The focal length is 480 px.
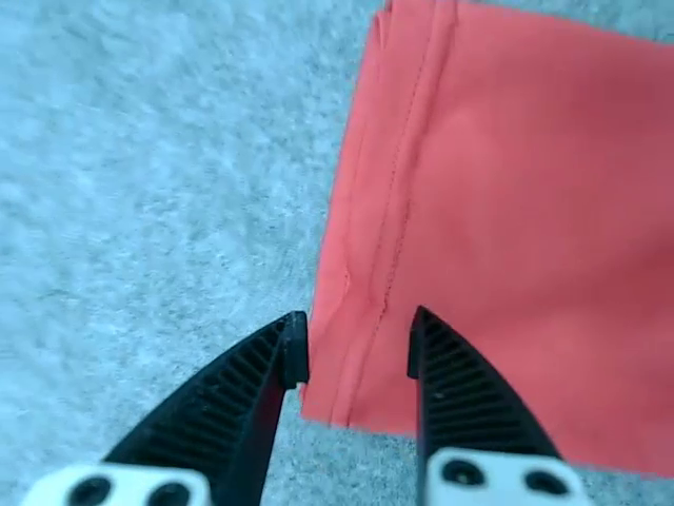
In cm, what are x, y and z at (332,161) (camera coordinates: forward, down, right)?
(15.8, -2.8, 0.3)

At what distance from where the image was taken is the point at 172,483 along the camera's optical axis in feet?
0.241

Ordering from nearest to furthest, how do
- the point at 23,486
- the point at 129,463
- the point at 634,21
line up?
1. the point at 129,463
2. the point at 634,21
3. the point at 23,486

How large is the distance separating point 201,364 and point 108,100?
0.326 ft

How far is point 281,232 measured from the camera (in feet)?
0.546

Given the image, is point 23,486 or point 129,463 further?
point 23,486

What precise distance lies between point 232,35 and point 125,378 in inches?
5.24

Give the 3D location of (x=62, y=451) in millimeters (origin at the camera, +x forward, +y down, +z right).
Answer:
(201, 85, -109)

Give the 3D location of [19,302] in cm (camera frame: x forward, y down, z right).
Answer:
(17.8, 2.0, -11.3)

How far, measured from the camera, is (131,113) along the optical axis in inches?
6.06

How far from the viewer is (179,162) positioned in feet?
0.520

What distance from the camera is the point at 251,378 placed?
106mm

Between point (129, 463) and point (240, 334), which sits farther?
point (240, 334)

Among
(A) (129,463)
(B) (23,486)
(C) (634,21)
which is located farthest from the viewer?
(B) (23,486)

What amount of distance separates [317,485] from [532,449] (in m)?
0.146

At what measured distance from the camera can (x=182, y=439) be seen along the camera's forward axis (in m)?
0.086

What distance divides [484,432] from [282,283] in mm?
100

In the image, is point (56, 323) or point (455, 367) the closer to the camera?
point (455, 367)

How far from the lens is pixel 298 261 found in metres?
0.170

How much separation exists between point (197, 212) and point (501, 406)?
114 mm

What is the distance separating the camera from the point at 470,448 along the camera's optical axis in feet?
0.271

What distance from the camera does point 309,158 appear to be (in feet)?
0.517
